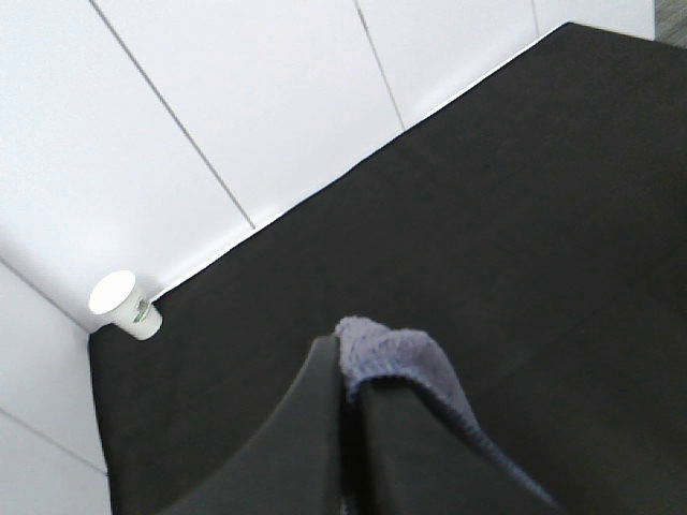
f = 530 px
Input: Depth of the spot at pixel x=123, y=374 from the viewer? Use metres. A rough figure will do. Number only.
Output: 0.99
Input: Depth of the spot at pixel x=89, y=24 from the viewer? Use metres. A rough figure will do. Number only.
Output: 0.83
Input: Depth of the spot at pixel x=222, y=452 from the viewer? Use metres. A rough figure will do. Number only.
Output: 0.78
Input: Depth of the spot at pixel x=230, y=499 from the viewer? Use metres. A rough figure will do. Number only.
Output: 0.06
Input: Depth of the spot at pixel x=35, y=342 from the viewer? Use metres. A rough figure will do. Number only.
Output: 0.89
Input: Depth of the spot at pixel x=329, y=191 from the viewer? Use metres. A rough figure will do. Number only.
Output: 1.12
